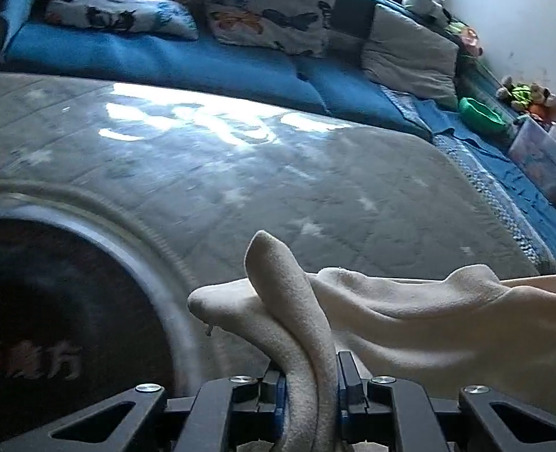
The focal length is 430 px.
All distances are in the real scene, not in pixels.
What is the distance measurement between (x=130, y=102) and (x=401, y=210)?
1.065 feet

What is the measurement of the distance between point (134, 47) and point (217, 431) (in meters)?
1.441

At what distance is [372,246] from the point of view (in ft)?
1.314

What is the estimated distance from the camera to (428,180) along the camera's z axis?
56.4 cm

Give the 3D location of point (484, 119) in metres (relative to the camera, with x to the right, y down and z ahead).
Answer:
(1.038, -0.562, 1.946)

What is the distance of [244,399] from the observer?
10.0 centimetres

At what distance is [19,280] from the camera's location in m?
0.242

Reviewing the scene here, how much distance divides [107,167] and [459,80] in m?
2.448

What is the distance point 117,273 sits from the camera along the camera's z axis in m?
0.278

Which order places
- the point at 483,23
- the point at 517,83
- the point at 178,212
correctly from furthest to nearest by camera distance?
the point at 483,23 → the point at 517,83 → the point at 178,212

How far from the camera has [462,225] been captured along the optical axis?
1.675ft

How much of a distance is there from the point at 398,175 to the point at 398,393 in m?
0.471

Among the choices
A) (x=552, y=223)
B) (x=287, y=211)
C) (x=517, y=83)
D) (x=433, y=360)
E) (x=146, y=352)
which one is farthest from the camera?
(x=517, y=83)

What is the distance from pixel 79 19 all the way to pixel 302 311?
152.8 cm

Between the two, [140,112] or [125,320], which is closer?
[125,320]

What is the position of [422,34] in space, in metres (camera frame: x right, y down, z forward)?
(0.752, -1.044, 2.043)

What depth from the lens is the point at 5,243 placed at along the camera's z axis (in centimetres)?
25.6

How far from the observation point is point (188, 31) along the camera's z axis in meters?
1.486

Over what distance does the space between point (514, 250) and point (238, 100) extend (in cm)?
41.8

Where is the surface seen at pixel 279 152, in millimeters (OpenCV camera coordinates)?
(1, -80, 462)

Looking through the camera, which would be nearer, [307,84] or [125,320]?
[125,320]

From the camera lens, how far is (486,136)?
6.572ft

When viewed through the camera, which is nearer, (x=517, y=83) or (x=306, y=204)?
(x=306, y=204)
